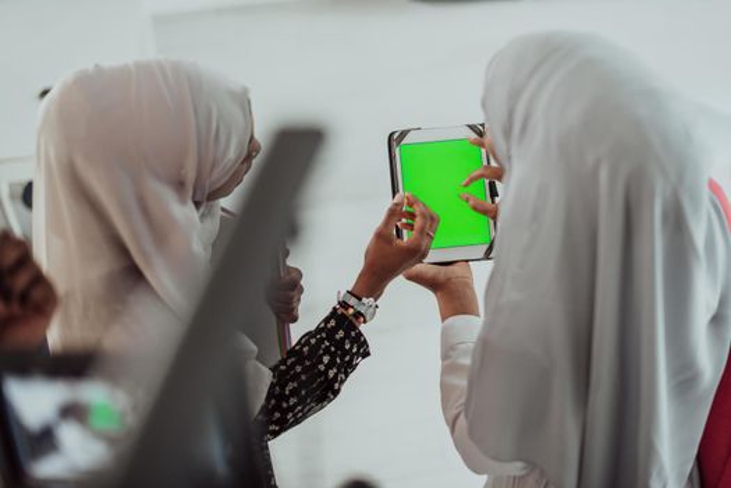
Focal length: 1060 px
[INFO] the white garment seen at x=134, y=200 depth value: 1.52 metres.
[INFO] the tablet bezel seen at x=398, y=184 z distance from camera: 2.01 metres.
[INFO] farther target (the spot at x=603, y=140, the white sleeve seen at x=457, y=393): The white sleeve seen at x=457, y=393.
[INFO] viewer distance to the floral patterned sleeve seen at x=311, y=374: 1.75 metres.
[INFO] the tablet bezel seen at x=398, y=184 / the floral patterned sleeve seen at x=311, y=374 distance: 0.44 metres.
[INFO] the spot at x=649, y=223 depth value: 1.37 metres.
